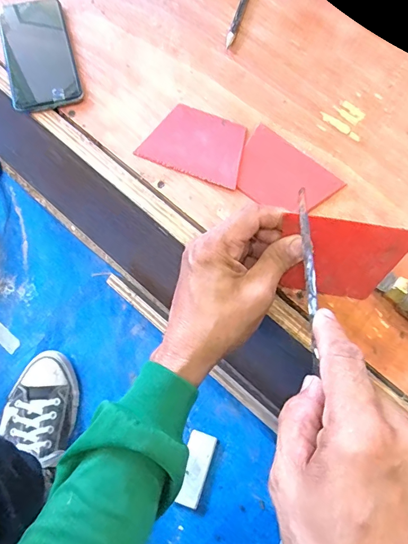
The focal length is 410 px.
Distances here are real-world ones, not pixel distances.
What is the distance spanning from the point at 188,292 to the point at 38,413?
415mm

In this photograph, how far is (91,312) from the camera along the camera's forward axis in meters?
0.702

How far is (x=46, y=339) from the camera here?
26.56 inches

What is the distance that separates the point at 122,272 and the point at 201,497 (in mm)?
389

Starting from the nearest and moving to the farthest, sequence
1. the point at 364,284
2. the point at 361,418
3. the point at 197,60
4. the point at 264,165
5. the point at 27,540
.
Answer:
the point at 361,418 → the point at 27,540 → the point at 364,284 → the point at 264,165 → the point at 197,60

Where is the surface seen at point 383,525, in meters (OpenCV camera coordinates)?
(0.075, 0.106, 0.170)

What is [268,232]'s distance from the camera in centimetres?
34.8

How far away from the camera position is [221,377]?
61.6 cm

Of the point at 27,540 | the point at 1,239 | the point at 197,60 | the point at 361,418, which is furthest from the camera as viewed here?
the point at 1,239

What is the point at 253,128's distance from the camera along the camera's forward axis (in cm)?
43.7

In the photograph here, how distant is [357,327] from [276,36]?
355 millimetres

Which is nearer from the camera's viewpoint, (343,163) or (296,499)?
(296,499)

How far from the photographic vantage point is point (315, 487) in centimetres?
18.6

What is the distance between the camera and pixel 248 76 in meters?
0.463

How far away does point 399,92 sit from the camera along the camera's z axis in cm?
46.6

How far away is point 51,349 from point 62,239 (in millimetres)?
197

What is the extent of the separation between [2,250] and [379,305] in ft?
2.065

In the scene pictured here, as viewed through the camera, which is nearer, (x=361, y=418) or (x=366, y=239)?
(x=361, y=418)

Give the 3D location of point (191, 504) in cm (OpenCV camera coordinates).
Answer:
(-1.9, 34.5, 60.5)

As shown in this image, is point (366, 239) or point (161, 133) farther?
point (161, 133)

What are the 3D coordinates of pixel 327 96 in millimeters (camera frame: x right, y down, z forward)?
(138, -197, 459)

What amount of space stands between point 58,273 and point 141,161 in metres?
0.362

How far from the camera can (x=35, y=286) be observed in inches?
27.48
